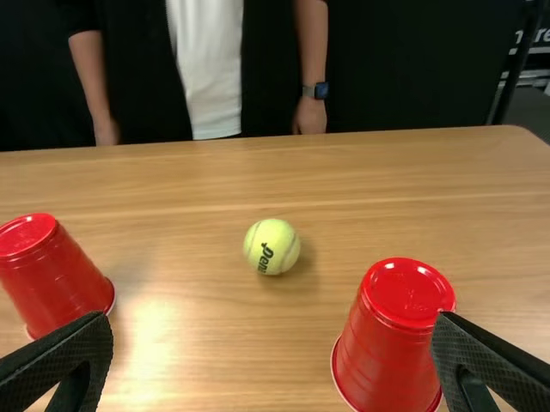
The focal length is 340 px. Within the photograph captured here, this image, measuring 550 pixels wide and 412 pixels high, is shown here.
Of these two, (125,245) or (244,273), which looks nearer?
(244,273)

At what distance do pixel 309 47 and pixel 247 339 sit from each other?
0.588 m

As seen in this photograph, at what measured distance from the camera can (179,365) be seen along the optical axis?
31.4cm

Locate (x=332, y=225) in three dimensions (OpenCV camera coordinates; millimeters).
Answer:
(85, 24, 457)

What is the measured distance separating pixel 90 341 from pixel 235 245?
354 millimetres

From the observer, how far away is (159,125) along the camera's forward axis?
0.705 m

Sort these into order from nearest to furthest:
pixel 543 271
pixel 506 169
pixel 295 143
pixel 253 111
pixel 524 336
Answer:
pixel 524 336
pixel 543 271
pixel 506 169
pixel 295 143
pixel 253 111

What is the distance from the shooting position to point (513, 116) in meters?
1.479

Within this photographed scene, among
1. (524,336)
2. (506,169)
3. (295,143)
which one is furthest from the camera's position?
(295,143)

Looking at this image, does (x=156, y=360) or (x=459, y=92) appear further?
(x=459, y=92)

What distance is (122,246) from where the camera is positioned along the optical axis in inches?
17.75

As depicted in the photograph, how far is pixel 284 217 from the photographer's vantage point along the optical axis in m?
0.477

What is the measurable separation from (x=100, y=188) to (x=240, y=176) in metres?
0.242

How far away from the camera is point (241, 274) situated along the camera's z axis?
0.399 meters

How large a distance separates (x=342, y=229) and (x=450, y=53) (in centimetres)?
71.2

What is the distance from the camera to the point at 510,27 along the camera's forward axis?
2.815 ft

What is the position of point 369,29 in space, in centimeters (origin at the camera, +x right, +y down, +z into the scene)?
(24.9, -44.2, 81.9)

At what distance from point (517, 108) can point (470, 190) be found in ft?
4.647

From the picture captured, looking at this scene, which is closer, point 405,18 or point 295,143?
point 295,143

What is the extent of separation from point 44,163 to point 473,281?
75.8 cm

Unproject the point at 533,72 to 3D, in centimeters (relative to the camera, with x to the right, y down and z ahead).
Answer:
(132.1, -67.8, 165.3)

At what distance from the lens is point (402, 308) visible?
0.710 feet

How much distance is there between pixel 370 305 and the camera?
221mm
